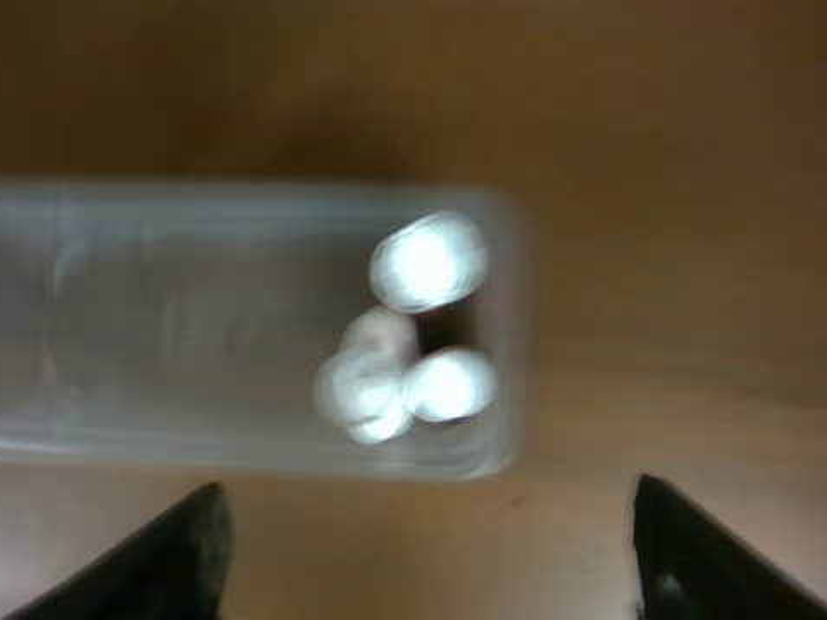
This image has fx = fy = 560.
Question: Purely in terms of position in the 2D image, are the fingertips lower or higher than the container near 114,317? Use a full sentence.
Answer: In the 2D image, the fingertips appear lower than the container near 114,317.

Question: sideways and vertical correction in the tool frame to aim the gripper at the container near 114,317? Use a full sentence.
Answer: The sideways and vertical offset from the gripper's axis to the container near 114,317 is 0.196 m left and 0.087 m down.

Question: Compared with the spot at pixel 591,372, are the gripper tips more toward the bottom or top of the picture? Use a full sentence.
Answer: The gripper tips are nearer the bottom of the picture than the spot at pixel 591,372.

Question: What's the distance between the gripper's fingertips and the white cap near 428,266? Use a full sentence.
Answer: Measured from the fingertips, the white cap near 428,266 is 0.125 m away.

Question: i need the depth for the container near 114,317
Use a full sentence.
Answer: From where the picture was taken, the container is about 0.366 m away.

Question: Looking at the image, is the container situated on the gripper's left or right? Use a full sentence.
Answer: Measured against the claw, the container lies left.

